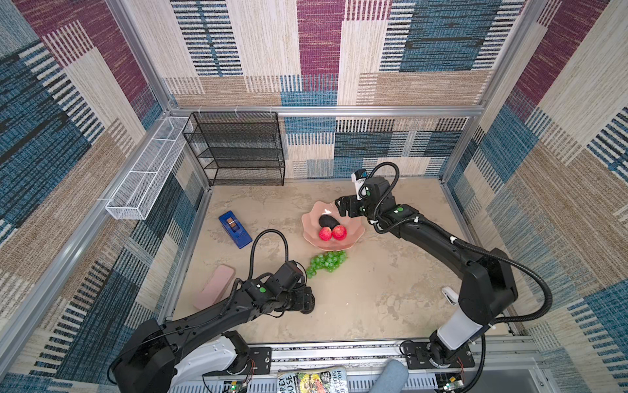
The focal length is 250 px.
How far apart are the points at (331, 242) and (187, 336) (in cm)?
63.3
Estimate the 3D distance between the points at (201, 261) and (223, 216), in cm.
19.2
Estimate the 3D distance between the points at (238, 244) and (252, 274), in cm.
33.0
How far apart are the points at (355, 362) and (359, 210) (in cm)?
46.3
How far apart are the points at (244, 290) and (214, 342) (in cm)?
16.2
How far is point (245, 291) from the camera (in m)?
0.578
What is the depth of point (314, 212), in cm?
105.3
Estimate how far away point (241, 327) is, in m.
0.814
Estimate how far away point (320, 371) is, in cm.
70.1
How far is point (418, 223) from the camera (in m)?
0.587
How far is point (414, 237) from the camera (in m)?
0.591
